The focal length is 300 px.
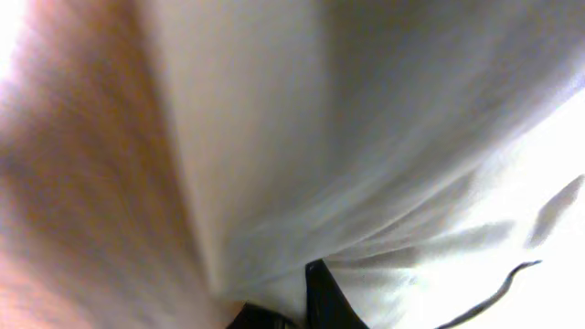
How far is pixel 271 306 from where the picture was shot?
6.3 centimetres

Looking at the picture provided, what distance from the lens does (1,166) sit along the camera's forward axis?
66 mm

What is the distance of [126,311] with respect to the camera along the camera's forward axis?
0.343 ft

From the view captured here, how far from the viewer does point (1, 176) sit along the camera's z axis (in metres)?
0.07

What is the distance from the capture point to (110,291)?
0.320ft
